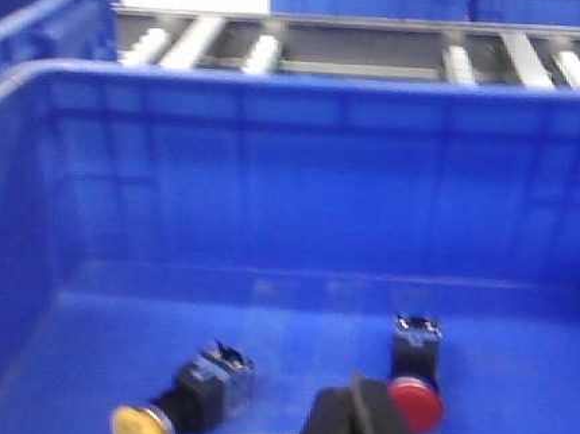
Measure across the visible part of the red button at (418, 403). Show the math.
Real span ≈ 3.2 cm
Edges: (403, 377), (433, 428)
Span in pixels = sqrt((433 - 403)^2 + (428 - 377)^2) = 59 px
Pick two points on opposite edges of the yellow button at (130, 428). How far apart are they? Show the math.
Real span ≈ 2.8 cm
Edges: (112, 428), (165, 428)
Span in pixels = 165 - 112 = 53 px
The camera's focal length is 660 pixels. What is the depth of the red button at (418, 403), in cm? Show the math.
Depth = focal length * real span / span in pixels = 660 * 3.2 / 59 = 35.8 cm
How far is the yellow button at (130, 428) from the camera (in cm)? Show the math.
Depth = focal length * real span / span in pixels = 660 * 2.8 / 53 = 34.9 cm
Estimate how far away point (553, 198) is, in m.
0.44
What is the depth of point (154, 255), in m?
0.49
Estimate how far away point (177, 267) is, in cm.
49.0
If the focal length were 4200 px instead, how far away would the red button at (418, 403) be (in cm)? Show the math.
Depth = focal length * real span / span in pixels = 4200 * 3.2 / 59 = 227.8 cm
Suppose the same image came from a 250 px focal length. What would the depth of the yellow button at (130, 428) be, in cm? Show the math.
Depth = focal length * real span / span in pixels = 250 * 2.8 / 53 = 13.2 cm
